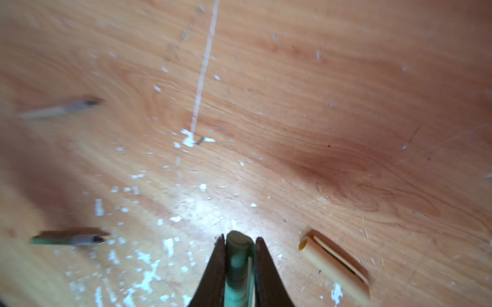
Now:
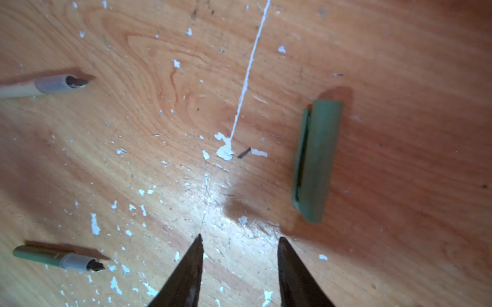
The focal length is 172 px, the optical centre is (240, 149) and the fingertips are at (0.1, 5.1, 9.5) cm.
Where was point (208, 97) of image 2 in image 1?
[177, 108]
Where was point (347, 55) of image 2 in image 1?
[251, 79]
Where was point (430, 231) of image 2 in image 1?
[308, 177]
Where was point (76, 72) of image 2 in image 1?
[90, 96]
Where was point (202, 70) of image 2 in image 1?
[172, 91]
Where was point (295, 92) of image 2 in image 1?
[226, 101]
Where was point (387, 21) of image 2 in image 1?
[268, 61]
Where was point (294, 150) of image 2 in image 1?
[229, 135]
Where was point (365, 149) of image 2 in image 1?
[267, 131]
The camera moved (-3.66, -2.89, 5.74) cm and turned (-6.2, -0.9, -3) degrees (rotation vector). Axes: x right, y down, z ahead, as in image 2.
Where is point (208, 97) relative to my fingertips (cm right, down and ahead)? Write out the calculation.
In image 1: (177, 108)
Lens distortion: small
Without the rotation = (177, 108) rotated by (6.2, 0.9, 3) degrees = (181, 85)
Shift in x = 181 - 208 = -27 px
Pixels from centre = 181 - 240 = -59 px
Depth = (focal length · move right - pixels from centre · move ahead) / shift = (172 · (-3.66) - (-59) · 5.74) / (-27) = (-629.52 - (-338.66)) / (-27) = -290.86 / (-27) = 10.8 cm
Right of the camera ≈ -2.0 cm
Down from the camera ≈ -3.0 cm
Offset = (right, down, depth) - fingertips = (-2.0, -3.0, 10.8) - (0.1, 5.1, 9.5) = (-2.1, -8.1, 1.3) cm
Between the fingers? no
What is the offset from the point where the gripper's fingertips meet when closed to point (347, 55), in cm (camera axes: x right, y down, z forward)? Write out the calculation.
In image 1: (251, 79)
Lens distortion: small
Without the rotation = (251, 79) rotated by (6.2, 0.9, 3) degrees = (259, 57)
Shift in x = 259 - 347 = -88 px
Pixels from centre = 259 - 240 = 19 px
Depth = (focal length · move right - pixels from centre · move ahead) / shift = (172 · (-3.66) - 19 · 5.74) / (-88) = (-629.52 - 109.06) / (-88) = -738.58 / (-88) = 8.4 cm
Right of the camera ≈ 5.2 cm
Down from the camera ≈ -4.3 cm
Offset = (right, down, depth) - fingertips = (5.2, -4.3, 8.4) - (0.1, 5.1, 9.5) = (5.1, -9.4, -1.1) cm
Between the fingers? no
